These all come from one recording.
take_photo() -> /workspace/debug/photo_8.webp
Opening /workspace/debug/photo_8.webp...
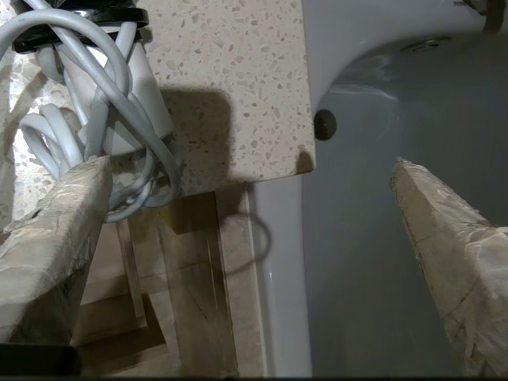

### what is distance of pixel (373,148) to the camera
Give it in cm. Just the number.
96.3

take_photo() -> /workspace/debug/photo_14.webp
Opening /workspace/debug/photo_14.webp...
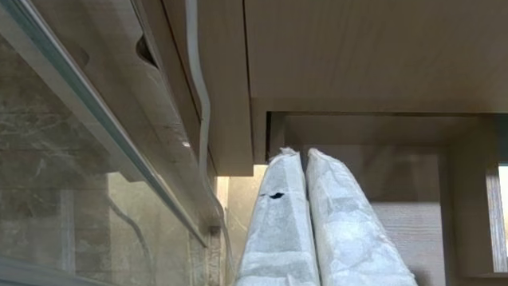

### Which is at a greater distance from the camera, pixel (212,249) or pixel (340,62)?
pixel (212,249)

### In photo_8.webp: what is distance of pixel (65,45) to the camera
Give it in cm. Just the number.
13.9

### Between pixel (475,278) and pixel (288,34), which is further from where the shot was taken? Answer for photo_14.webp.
pixel (475,278)

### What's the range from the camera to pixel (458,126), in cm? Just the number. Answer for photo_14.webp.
64.3

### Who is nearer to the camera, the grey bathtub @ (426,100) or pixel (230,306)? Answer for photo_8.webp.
pixel (230,306)

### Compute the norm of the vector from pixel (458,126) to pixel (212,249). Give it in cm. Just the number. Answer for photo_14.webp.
45.0

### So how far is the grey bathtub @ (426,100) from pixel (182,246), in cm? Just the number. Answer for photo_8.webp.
65.3

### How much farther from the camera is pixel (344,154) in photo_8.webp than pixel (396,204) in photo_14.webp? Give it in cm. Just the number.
21.5

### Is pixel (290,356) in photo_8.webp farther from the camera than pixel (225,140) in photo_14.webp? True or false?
false

